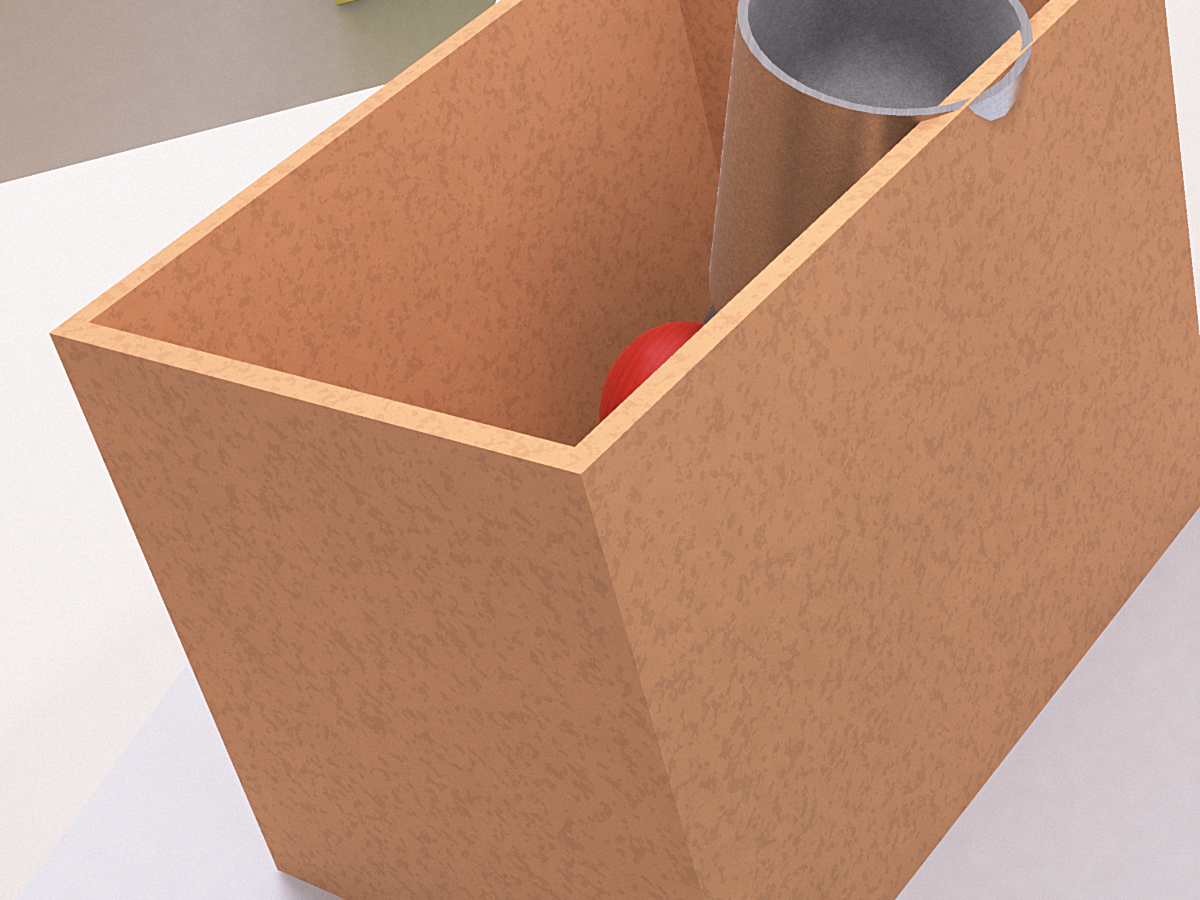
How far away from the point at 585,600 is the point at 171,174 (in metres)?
0.75

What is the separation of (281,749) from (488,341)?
164mm

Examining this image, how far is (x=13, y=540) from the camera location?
3.355 feet

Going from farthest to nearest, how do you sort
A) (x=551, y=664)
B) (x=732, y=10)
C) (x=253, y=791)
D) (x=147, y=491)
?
(x=732, y=10)
(x=253, y=791)
(x=147, y=491)
(x=551, y=664)

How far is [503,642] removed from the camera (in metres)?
0.64

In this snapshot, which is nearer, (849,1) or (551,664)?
(551,664)

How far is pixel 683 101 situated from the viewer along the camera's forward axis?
88.8 centimetres

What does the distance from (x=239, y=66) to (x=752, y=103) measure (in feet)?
8.32

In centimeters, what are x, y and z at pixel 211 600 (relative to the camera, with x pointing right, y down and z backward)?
(-11.8, 4.6, -72.4)

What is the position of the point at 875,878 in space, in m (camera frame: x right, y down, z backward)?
(0.083, 0.130, -0.722)

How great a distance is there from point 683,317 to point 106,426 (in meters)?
0.28

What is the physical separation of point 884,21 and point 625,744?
25.8cm

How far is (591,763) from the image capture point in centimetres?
64.3

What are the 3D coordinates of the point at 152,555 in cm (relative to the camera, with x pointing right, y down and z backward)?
(-13.7, 3.2, -73.1)

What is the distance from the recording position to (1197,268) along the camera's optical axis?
984mm

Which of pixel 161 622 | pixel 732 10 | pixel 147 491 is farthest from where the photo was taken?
pixel 161 622

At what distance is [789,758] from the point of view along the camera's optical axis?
2.195ft

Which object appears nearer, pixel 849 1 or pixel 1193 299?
pixel 849 1

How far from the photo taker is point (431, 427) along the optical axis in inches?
23.64

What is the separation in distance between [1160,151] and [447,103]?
0.23 metres

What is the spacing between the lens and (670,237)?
2.947 ft

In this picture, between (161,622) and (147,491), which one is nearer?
(147,491)

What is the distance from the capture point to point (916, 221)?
2.181 ft
